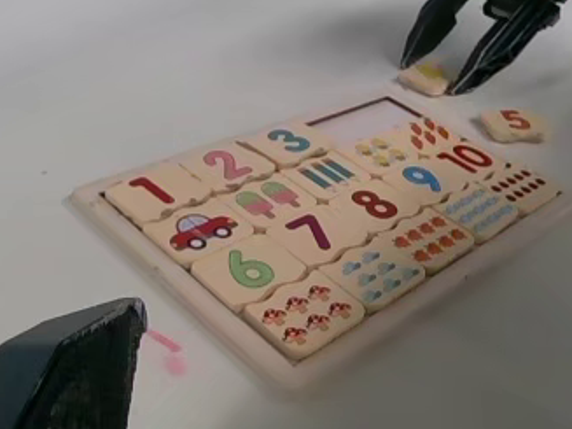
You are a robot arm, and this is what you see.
what's the real distance the point at x=411, y=317 to the point at x=56, y=389
Reply in plain English.
I'd say 0.188 m.
How far from the camera would you say the point at x=216, y=209 is? Reply in plain English.
Its depth is about 0.274 m.
Say the depth of the point at x=502, y=225. Reply in plain English.
It's 0.298 m away.
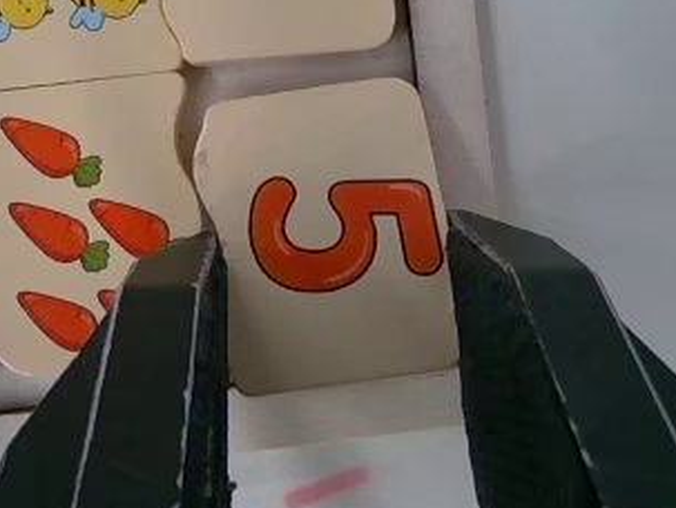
what's the real distance the point at x=438, y=359 to the point at x=201, y=119
Reply in plain English.
I'd say 0.040 m.
How far from the camera would you say the point at x=438, y=359 is? Reply in plain English.
Its depth is about 0.101 m.
Say the depth of the point at x=103, y=419. Reply in plain English.
It's 0.067 m away.
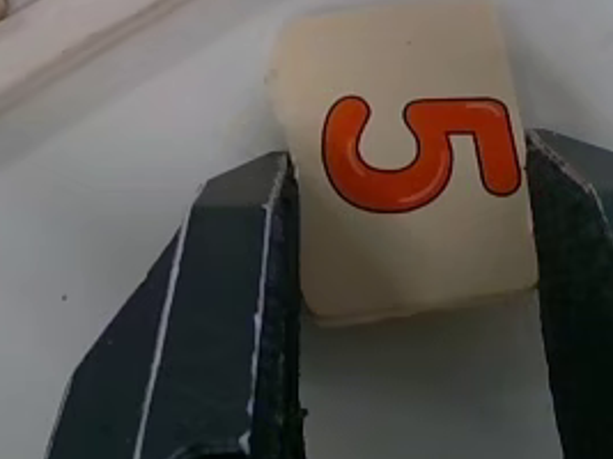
what's the real distance the point at x=92, y=74 to the point at x=173, y=26
Reply in plain English.
I'd say 0.011 m.
How far from the camera would you say the point at x=173, y=26 is? Reply in plain English.
Its depth is about 0.108 m.
Say the depth of the point at x=602, y=258. Reply in plain English.
It's 0.074 m away.
